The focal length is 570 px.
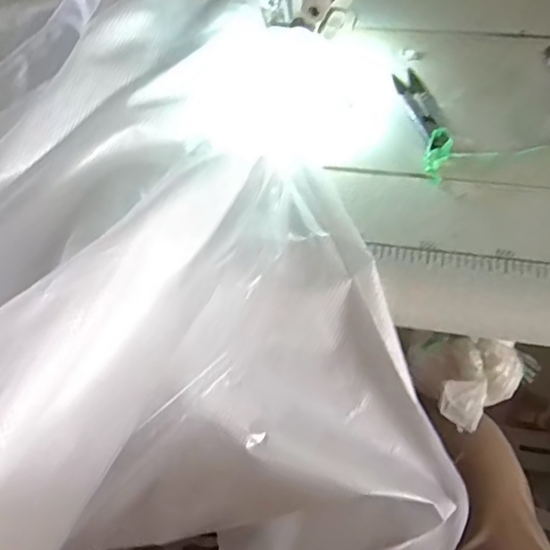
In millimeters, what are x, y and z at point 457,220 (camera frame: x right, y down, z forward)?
(126, -37, 395)

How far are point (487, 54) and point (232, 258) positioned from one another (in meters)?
0.299

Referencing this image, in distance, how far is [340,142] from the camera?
0.437 metres

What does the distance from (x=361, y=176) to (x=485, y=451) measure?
0.905 feet

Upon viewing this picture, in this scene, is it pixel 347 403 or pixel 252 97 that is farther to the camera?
pixel 252 97

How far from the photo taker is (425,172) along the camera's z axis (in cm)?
41.4

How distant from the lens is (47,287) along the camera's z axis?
0.916ft

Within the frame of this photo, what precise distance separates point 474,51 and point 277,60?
171 mm

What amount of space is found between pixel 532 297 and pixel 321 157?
17.6cm

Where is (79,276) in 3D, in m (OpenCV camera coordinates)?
(-0.098, 0.001, 0.288)

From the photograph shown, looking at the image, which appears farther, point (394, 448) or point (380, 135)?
point (380, 135)

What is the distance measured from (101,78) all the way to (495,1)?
35.7 cm

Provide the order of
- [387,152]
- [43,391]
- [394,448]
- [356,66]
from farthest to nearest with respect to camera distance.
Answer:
[356,66] > [387,152] > [394,448] > [43,391]

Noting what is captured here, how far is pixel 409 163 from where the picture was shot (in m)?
0.424

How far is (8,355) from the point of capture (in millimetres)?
251

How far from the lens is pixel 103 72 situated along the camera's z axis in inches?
16.60

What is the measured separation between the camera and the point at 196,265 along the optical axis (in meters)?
0.353

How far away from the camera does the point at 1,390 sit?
0.794ft

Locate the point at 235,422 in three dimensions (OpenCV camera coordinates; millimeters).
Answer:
(-22, 83, 324)

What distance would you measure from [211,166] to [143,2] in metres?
0.213

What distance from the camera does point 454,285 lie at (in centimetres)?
37.4

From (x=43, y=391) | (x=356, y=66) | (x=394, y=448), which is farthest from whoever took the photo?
(x=356, y=66)
